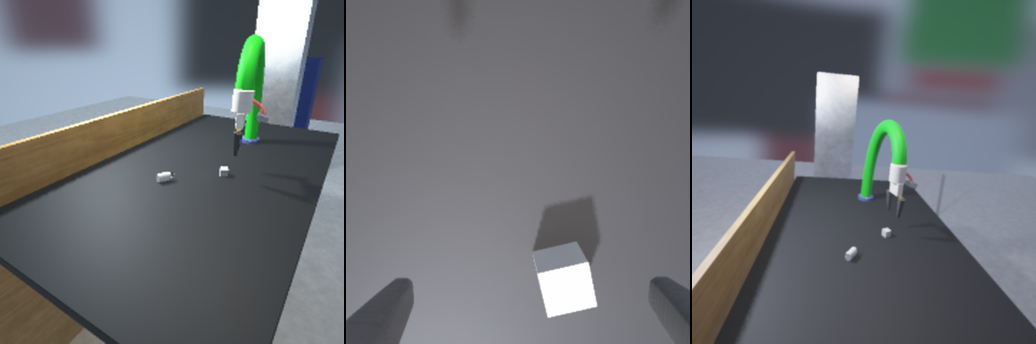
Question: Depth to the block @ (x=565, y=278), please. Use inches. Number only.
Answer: 7.9

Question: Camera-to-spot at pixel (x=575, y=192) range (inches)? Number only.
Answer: 8.6

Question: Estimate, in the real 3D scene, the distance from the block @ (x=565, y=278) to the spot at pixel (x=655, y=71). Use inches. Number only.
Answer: 4.8

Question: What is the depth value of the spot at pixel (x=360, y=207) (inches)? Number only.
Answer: 8.3

